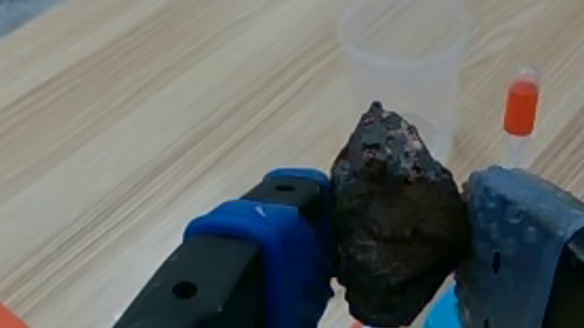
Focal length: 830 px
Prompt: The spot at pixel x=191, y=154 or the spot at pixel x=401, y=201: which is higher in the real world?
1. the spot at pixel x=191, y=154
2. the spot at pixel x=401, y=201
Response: 2.

